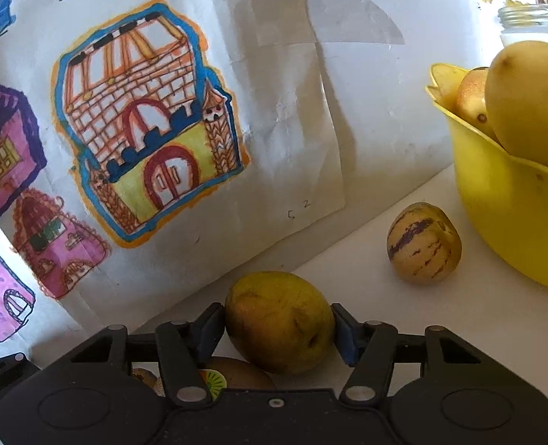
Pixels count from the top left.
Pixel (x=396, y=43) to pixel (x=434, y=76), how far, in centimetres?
3.8 cm
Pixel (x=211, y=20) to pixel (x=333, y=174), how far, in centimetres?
11.8 cm
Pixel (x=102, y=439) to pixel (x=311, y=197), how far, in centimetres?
16.6 cm
